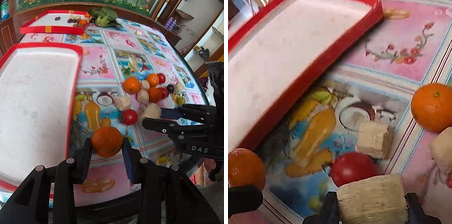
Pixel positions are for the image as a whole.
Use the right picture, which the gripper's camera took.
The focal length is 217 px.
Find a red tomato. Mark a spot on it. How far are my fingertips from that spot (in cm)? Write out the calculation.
Where the fingertips would meet: at (372, 202), depth ≈ 12.9 cm
Red tomato: at (353, 169), depth ≈ 14.1 cm
Forward = object depth - fingertip depth = 14.1 - 12.9 = 1.2 cm
Right of the fingertips ≈ -1.2 cm
Down from the fingertips ≈ -1.9 cm
Distance = √(forward² + right² + down²) = √(1.2² + (-1.2)² + (-1.9)²) = 2.5 cm
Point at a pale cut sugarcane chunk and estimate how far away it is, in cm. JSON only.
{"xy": [372, 207], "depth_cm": 10.5}
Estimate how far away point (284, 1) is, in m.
0.291
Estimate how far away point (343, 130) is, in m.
0.185
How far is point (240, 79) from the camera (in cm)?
25.1
